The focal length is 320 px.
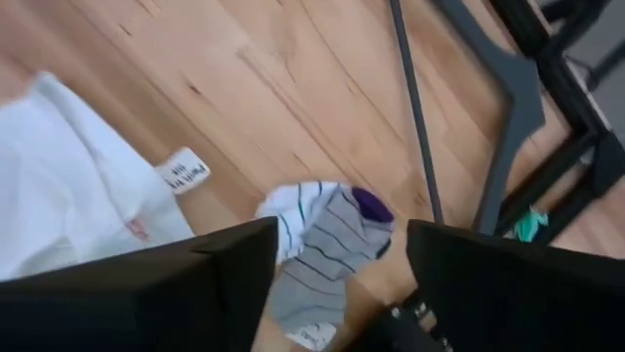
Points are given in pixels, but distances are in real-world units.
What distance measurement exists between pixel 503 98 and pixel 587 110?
4.18 inches

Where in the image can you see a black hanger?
(524, 104)

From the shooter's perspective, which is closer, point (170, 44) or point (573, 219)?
point (170, 44)

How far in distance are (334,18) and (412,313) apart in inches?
12.80

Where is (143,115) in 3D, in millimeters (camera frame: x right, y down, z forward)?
(-160, -59, 294)

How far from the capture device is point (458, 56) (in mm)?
342

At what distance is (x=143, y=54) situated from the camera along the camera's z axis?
28.8cm

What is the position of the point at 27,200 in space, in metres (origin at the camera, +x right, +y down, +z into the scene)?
(-0.233, 0.018, 0.256)

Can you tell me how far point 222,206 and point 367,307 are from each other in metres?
0.197

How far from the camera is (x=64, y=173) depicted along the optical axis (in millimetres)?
257

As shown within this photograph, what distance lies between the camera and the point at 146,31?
0.287m

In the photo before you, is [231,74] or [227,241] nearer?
[227,241]

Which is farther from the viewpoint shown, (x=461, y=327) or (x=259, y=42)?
(x=259, y=42)

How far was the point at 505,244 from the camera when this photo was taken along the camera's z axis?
0.227ft

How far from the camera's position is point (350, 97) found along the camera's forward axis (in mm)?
328

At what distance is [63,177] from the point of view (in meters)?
0.258

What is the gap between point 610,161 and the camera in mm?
376

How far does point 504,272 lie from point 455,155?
318 mm
